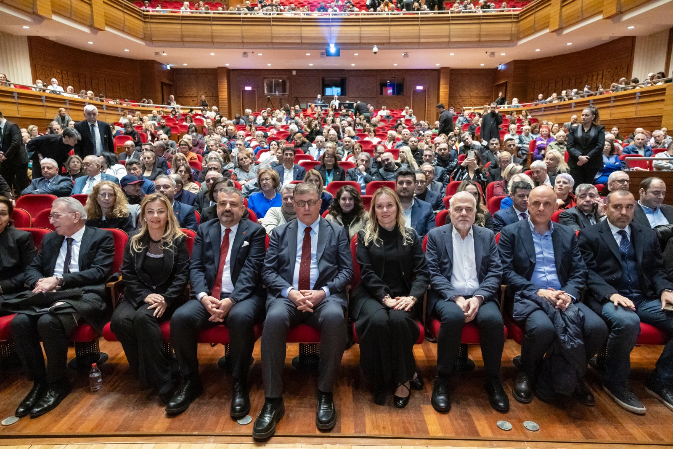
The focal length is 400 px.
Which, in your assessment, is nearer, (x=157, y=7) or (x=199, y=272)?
(x=199, y=272)

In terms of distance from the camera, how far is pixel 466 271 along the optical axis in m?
2.09

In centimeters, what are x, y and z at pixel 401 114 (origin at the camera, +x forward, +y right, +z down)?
(1197, 195, -329)

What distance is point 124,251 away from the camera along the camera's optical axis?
6.90ft

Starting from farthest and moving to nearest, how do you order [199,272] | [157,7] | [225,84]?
[225,84], [157,7], [199,272]

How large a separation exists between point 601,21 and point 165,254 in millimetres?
10621

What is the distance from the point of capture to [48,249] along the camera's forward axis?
7.08 ft

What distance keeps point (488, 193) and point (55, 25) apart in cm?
1063

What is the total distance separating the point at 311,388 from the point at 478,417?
82cm

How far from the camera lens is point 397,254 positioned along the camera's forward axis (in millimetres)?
2078

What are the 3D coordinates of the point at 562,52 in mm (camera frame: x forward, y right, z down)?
(12453, 7067, -5384)

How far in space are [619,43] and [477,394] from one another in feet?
41.3

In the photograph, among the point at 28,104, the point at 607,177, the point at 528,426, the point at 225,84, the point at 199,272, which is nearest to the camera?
the point at 528,426

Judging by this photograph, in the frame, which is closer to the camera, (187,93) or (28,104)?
(28,104)

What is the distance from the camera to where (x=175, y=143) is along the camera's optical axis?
6.07 metres

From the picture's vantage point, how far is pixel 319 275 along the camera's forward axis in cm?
207

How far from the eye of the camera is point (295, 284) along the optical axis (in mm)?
2076

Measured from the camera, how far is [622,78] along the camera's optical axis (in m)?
8.59

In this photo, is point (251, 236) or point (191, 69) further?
point (191, 69)

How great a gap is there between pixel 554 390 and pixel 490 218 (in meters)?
1.09

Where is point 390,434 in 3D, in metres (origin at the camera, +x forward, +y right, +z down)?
(1.73, 0.23, 0.91)

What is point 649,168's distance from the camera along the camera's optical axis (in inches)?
155

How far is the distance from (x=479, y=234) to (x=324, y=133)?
493 cm
